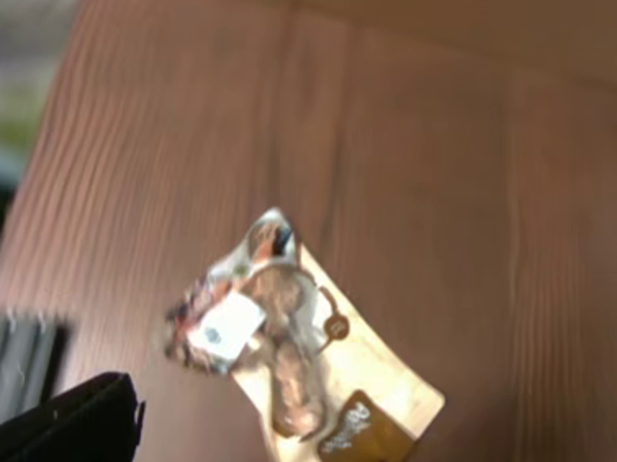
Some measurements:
Operator: Must the jaws be moved left so they line up with the beige snack packet at 265,325?
Robot: yes
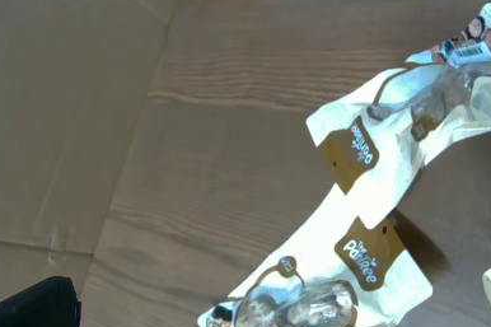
Operator: Must the jaws be moved left so they line up with the beige snack packet at 435,102?
Robot: no
